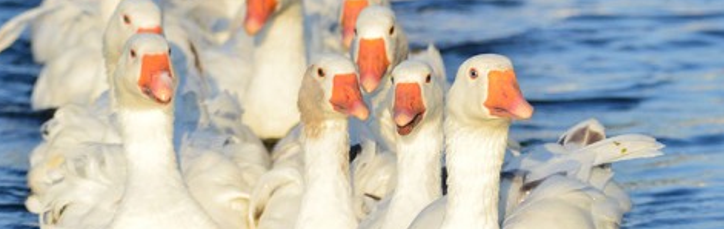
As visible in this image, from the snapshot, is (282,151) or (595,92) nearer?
(282,151)

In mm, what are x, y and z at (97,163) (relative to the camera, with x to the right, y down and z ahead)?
(-1407, 262, 12619)

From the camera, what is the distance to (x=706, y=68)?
17.6m

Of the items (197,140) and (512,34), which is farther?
(512,34)

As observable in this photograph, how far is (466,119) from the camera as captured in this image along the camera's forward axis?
9690mm

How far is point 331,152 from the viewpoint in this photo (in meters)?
11.6

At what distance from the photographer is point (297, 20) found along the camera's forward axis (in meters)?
15.7

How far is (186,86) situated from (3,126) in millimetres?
2496

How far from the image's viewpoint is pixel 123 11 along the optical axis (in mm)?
13570

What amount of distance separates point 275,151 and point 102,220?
4.56 ft

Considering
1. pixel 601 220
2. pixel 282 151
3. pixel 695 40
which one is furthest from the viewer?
pixel 695 40

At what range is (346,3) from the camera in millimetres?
14611

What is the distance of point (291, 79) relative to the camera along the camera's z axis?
1550 centimetres

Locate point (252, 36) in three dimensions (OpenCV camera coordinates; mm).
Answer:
(-736, -528, 15959)

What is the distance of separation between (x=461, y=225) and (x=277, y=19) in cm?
603

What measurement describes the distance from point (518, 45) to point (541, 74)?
1.28 m

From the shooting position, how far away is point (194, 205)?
11907mm

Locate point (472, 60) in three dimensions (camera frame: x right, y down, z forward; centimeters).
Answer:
(45, -22, 967)

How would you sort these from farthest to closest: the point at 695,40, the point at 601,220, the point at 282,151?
the point at 695,40 > the point at 282,151 > the point at 601,220

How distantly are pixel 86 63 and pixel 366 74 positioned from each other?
4.24m

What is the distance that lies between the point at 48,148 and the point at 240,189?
156 cm

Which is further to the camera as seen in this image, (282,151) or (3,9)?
(3,9)

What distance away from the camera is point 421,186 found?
11.0 meters
